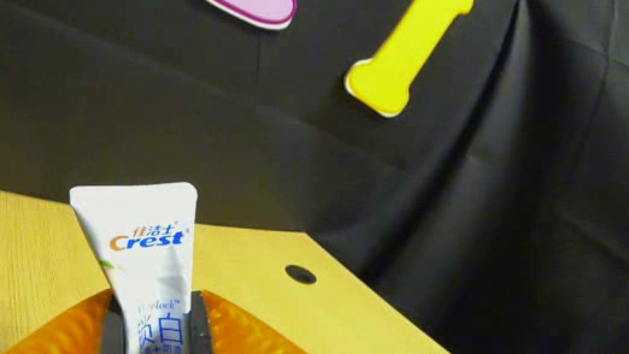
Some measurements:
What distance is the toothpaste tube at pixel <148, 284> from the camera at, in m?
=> 0.112 metres
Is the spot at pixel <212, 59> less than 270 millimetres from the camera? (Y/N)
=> N
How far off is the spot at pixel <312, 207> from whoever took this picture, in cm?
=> 68.1 centimetres
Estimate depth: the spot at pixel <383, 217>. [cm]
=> 83.4 centimetres
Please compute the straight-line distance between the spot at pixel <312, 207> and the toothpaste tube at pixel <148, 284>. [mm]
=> 571 millimetres
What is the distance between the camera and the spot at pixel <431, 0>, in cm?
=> 54.1 centimetres
